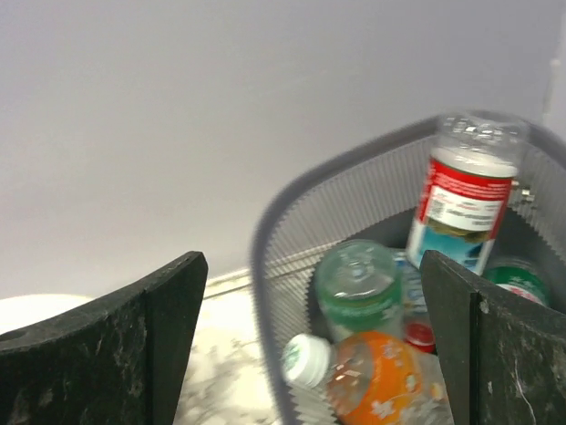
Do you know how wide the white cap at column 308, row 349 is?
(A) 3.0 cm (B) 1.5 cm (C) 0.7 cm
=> (A) 3.0 cm
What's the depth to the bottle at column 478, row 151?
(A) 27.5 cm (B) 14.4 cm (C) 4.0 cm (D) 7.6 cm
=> (A) 27.5 cm
